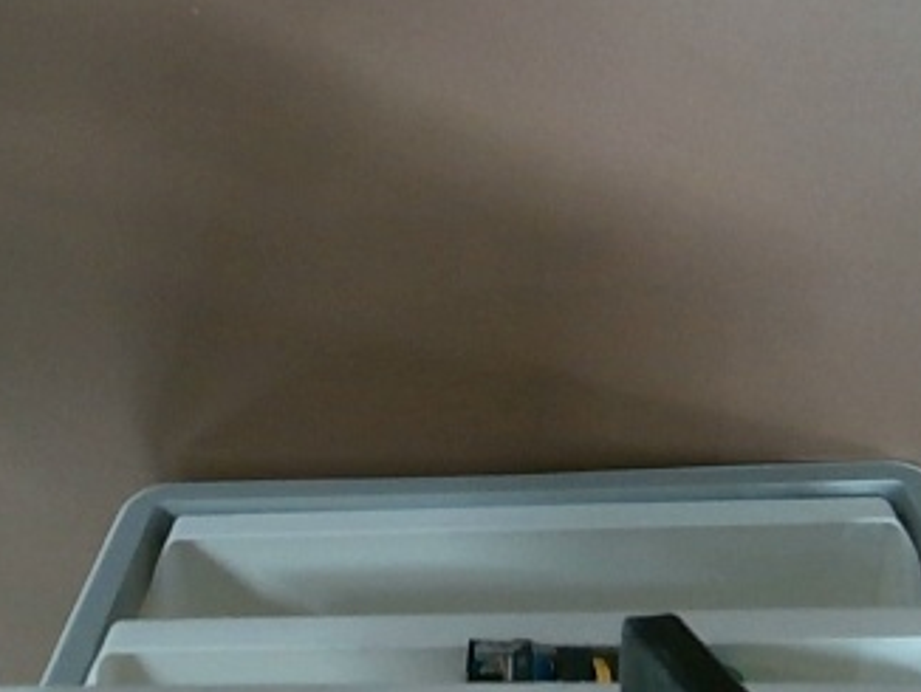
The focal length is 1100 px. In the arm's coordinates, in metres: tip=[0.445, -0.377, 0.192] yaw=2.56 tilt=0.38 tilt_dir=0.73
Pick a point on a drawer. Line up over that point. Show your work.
Drawer: at (546, 552)
Spot straight below the gripper: (413, 134)
Error right in the picture ≈ 0.046 m
Error up in the picture ≈ -0.134 m
Picture right, in the arm's axes = (cos(yaw), sin(yaw)) = (cos(2.56), sin(2.56)) = (-0.836, 0.549)
Picture up, in the arm's axes = (-sin(yaw), cos(yaw)) = (-0.549, -0.836)
Move = error right × picture right + error up × picture up = 0.046 × (-0.836, 0.549) + (-0.134) × (-0.549, -0.836) = (0.035, 0.137) m
Goal = tip + move = (0.445, -0.377) + (0.035, 0.137) = (0.480, -0.240) m
Distance to move = √(0.035² + 0.137²) = 0.141 m
Lined up before the move (within 0.02 m)? 0.141 ≥ 0.02, so no
